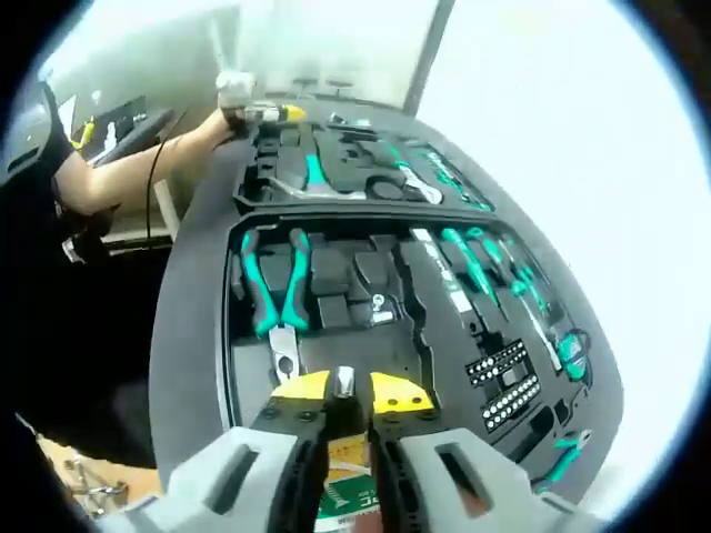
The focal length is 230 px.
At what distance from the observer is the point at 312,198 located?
0.23 m

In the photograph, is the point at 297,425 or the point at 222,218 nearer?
the point at 297,425

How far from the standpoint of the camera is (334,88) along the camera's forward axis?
29.26 inches

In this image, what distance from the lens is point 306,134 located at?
341 millimetres

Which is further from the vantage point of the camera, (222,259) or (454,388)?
(222,259)

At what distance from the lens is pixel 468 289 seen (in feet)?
0.67

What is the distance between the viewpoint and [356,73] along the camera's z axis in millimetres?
705

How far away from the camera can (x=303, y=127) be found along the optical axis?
360 mm

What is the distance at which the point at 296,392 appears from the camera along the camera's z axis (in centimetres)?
8.7

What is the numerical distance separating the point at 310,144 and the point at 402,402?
34.5 centimetres

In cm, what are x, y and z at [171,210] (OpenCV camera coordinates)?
(-82.8, -25.1, 81.5)

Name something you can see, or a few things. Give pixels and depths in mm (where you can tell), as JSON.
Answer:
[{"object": "green-and-white card", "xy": [342, 495]}, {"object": "open black toolbox", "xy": [253, 371], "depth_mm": 119}]

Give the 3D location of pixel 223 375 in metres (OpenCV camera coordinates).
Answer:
(-0.073, 0.063, 0.108)

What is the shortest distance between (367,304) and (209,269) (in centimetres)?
15.0

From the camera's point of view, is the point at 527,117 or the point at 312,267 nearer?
the point at 312,267

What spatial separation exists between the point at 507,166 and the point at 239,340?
0.70 meters

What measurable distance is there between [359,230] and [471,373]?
0.17 metres

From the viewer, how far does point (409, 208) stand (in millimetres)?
251
